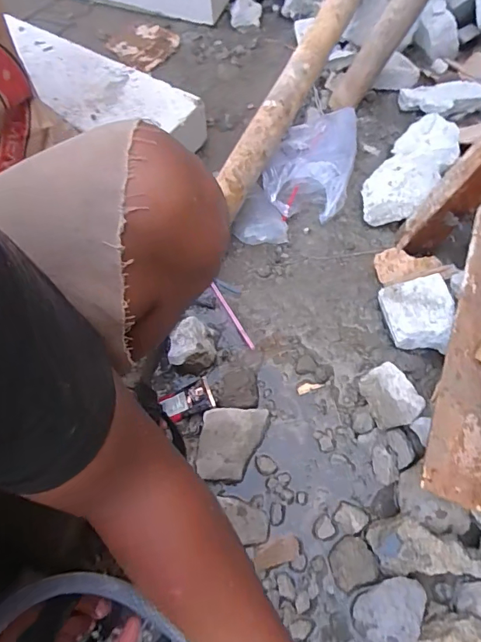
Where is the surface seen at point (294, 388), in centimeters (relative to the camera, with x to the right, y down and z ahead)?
(8.3, 10.3, 67.8)

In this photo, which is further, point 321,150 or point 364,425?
point 321,150

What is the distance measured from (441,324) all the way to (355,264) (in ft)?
0.642

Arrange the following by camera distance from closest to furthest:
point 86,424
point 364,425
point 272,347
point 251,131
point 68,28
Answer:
point 86,424, point 364,425, point 272,347, point 251,131, point 68,28

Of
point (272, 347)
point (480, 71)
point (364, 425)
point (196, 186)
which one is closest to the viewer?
point (196, 186)

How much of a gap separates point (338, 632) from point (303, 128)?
877 millimetres

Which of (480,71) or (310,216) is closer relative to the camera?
(310,216)

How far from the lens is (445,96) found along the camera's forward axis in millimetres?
974

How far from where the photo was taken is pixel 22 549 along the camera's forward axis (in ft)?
1.676

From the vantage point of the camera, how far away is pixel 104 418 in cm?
24.0

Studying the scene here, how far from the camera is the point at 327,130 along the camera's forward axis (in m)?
0.901

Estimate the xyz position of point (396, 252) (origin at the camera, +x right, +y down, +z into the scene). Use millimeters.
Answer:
(273, -119, 777)

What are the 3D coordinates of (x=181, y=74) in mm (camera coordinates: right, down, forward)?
(-144, -597, 1075)

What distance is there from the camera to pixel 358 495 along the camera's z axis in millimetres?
600

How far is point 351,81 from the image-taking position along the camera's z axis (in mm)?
966

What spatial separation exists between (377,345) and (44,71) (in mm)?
903

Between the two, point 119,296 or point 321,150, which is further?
point 321,150

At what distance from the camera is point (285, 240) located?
0.837 meters

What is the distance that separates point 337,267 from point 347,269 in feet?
0.059

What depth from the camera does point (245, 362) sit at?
71.5 cm

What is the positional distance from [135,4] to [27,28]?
1.064 feet

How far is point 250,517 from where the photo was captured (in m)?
0.569

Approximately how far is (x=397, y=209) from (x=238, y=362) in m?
0.396
